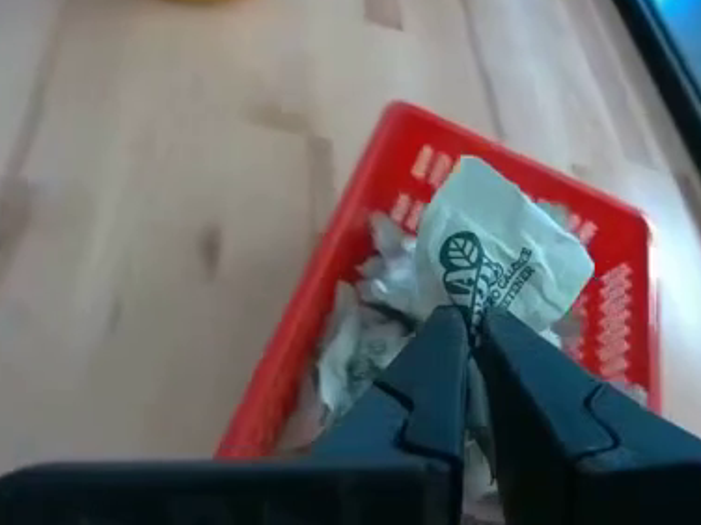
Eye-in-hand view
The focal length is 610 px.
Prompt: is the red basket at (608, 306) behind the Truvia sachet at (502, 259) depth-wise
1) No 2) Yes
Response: 2) Yes

